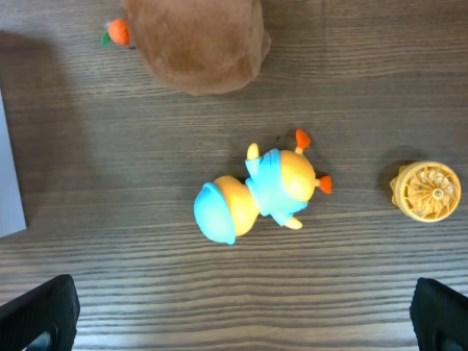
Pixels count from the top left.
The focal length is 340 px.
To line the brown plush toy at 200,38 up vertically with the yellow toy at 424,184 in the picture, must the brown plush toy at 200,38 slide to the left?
no
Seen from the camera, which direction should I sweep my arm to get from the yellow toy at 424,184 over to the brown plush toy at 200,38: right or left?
left
